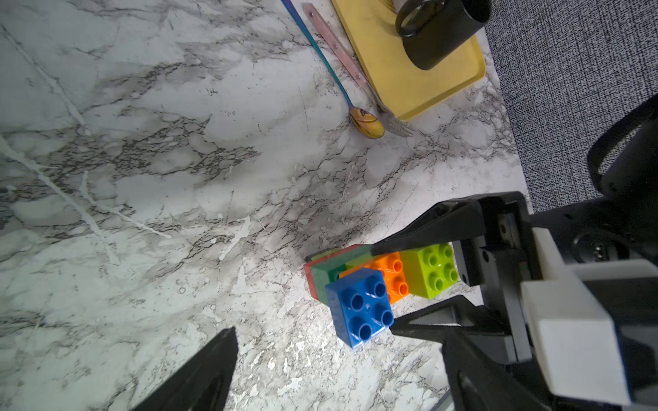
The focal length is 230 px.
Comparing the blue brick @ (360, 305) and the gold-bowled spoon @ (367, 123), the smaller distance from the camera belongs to the blue brick.
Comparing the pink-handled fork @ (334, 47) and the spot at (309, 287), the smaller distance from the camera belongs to the spot at (309, 287).
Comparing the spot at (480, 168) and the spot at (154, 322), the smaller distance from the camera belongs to the spot at (154, 322).
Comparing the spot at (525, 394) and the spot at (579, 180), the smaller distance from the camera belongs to the spot at (525, 394).
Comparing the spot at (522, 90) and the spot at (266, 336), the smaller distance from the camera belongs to the spot at (266, 336).
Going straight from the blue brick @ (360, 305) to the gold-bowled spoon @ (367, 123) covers 231 millimetres.
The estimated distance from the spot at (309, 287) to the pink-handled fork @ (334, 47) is 280 millimetres.
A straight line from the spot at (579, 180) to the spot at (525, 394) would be 615 millimetres long.
